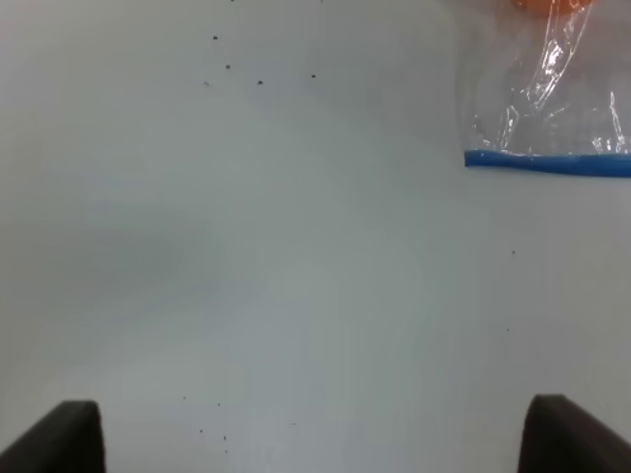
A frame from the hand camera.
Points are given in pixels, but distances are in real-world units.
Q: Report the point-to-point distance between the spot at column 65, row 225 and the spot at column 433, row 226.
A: 20.0 centimetres
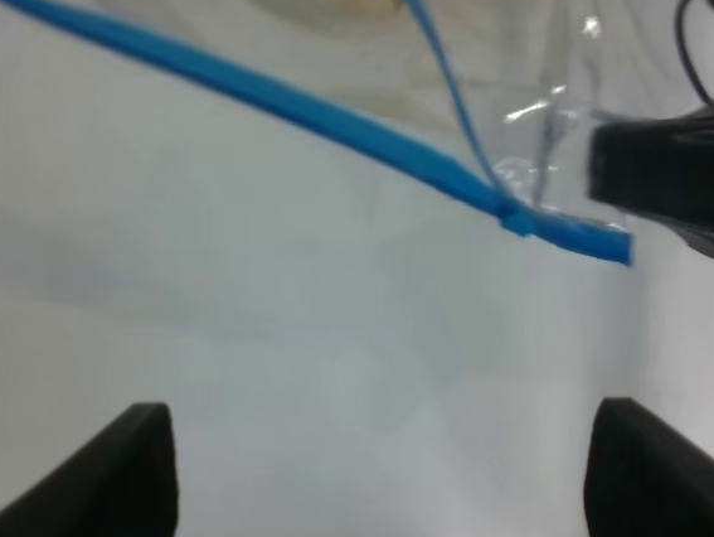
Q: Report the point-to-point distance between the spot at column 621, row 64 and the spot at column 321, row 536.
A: 28.8 centimetres
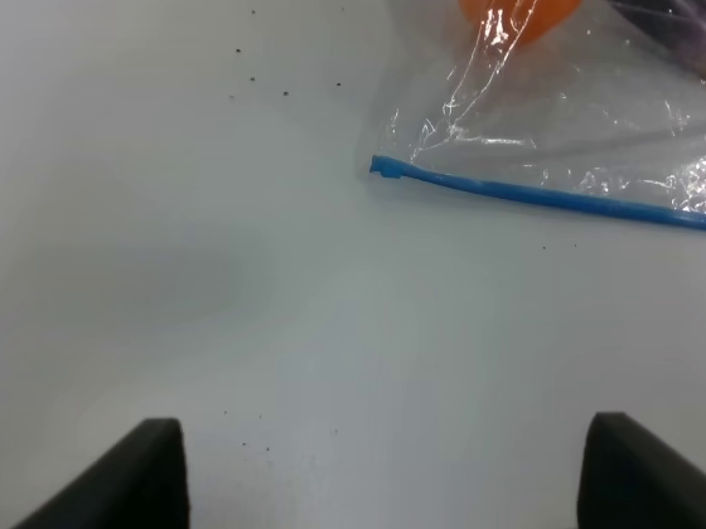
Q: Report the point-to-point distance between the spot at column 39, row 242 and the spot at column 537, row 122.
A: 28.3 centimetres
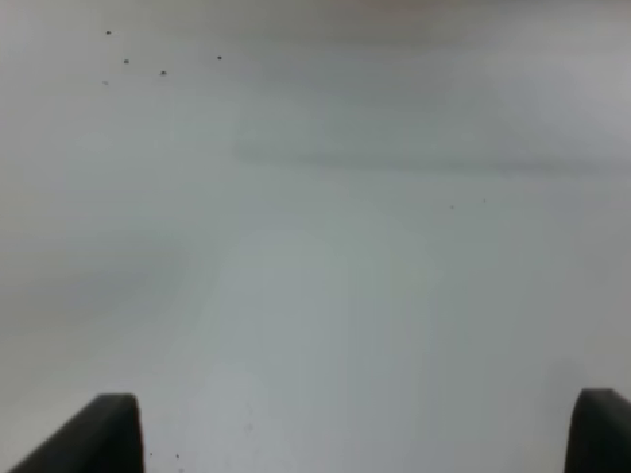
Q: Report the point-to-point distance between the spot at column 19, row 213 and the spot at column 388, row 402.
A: 20.8 centimetres
